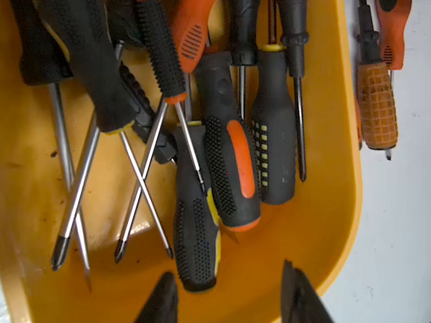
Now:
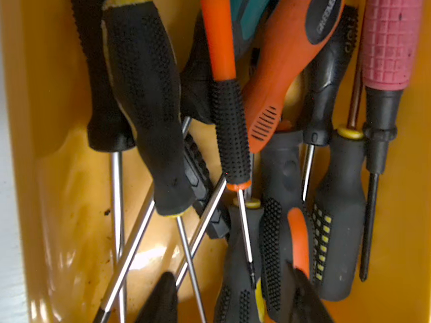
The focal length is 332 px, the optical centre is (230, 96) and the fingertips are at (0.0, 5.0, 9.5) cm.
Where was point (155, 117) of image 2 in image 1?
[84, 32]
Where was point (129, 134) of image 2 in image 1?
[62, 58]
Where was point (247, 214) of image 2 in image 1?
[189, 129]
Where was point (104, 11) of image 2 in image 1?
out of view
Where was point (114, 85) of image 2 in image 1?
[38, 6]
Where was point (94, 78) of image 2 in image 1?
[19, 13]
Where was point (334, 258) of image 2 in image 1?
[275, 162]
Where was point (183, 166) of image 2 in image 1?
[121, 86]
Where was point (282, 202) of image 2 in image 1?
[220, 117]
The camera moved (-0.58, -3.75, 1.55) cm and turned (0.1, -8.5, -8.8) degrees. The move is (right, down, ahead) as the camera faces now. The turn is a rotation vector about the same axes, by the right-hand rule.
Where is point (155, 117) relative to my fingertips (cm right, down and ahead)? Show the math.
Match in image 1: (84, 32)
Lens distortion: small
With the camera's turn undone = (84, 32) rotated by (-0.1, 8.5, 8.8) degrees = (150, 19)
Disparity in y = 19 − 117 = -98 px
Pixels from centre = 19 − 96 = -77 px
Depth = (focal length × move down − pixels from centre × move ahead) / disparity = (332 × (-3.75) − (-77) × 1.55) / (-98) = (-1245 − (-119.35)) / (-98) = -1125.65 / (-98) = 11.5 cm
Right of the camera = (x − centre x) × depth / focal length = (155 − 230) × 11.5 / 332 = -2.6 cm
Down from the camera = (y − centre y) × depth / focal length = (117 − 96) × 11.5 / 332 = 0.7 cm
From the fingertips = (right, down, depth) − fingertips = (-2.6, 0.7, 11.5) − (0.0, 5.0, 9.5) = (-2.6, -4.3, 2.0) cm
Between the fingers? no
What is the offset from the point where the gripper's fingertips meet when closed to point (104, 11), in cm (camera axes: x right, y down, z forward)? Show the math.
Match in image 1: out of view, so can't triangulate
Estimated depth ≈ 11.5 cm
Right of the camera = (x − centre x) × depth / focal length = (104 − 230) × 11.5 / 332 = -4.4 cm
Down from the camera = (y − centre y) × depth / focal length = (11 − 96) × 11.5 / 332 = -2.9 cm
From the fingertips = (right, down, depth) − fingertips = (-4.4, -2.9, 11.5) − (0.0, 5.0, 9.5) = (-4.4, -7.9, 2.0) cm
Between the fingers? no
